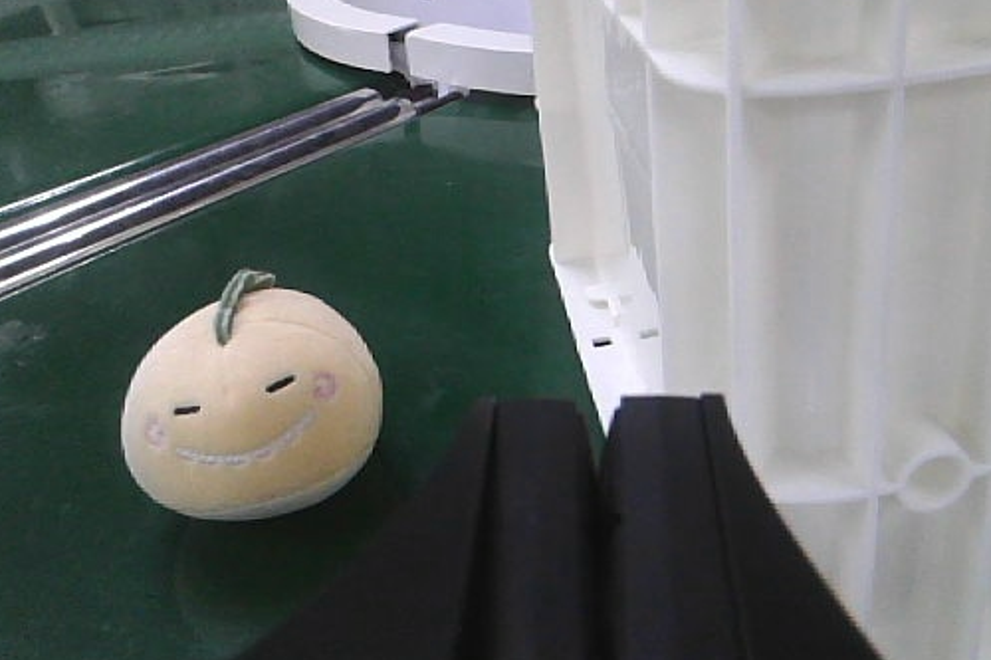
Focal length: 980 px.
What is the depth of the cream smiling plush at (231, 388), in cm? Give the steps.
Real size ≈ 7.3 cm
Opposite edges: (177, 323), (323, 498)
Apparent size = √((323 - 177)² + (498 - 323)²) = 228 px
Distance = focal length × real size / apparent size = 980 × 7.3 / 228 = 31.4 cm
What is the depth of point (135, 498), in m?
0.347
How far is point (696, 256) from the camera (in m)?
0.209
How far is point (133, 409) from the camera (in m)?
0.303
